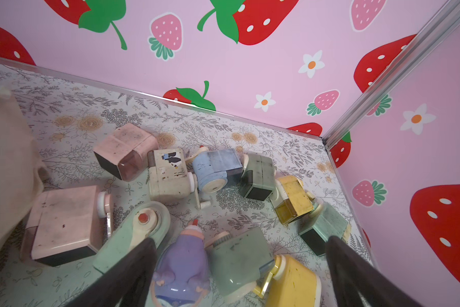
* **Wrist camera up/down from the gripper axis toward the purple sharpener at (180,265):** down
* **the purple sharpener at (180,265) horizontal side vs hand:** left
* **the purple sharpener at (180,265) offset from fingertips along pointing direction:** 0.059 m
